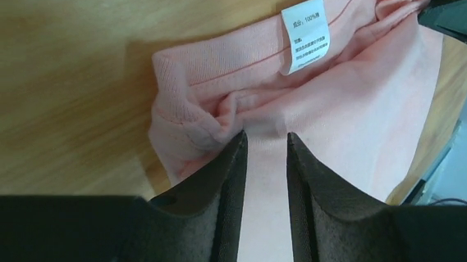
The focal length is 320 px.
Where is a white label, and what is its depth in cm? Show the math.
Pixel: (305, 18)
Edges: (304, 3), (309, 64)
Size in the image = sqrt((309 - 304)^2 + (64 - 3)^2) = 61 px
Real size ≈ 3.1 cm
Depth = focal length * real size / size in the image = 320 * 3.1 / 61 = 16.3 cm
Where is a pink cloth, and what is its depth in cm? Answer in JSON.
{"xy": [356, 106], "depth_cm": 19.5}
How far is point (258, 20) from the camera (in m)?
0.136
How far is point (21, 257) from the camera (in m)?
0.029
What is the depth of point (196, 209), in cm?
6.6
